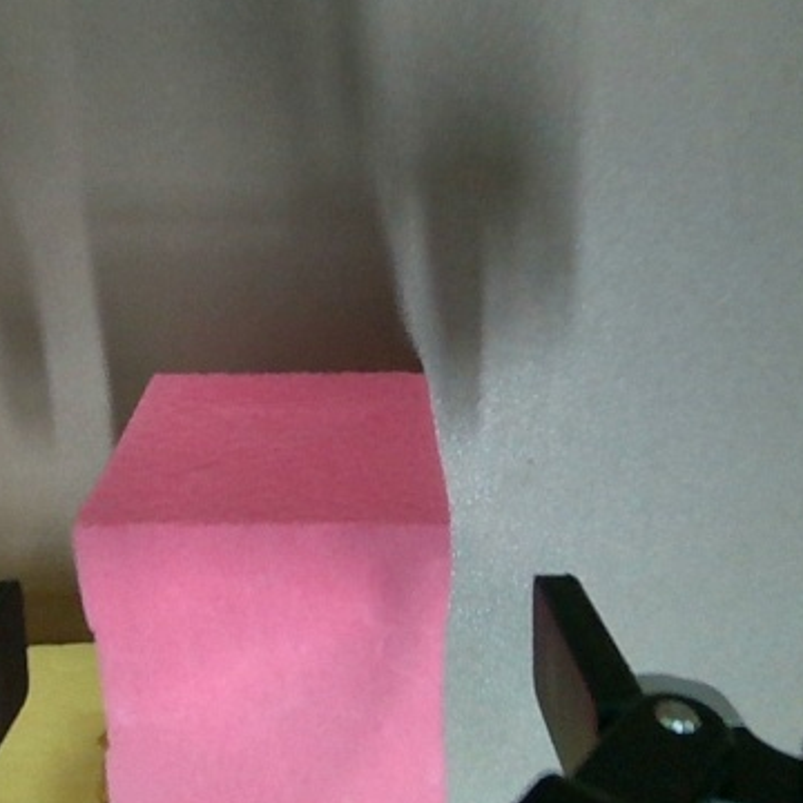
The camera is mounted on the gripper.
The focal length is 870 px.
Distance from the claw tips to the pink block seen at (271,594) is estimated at 36 mm.
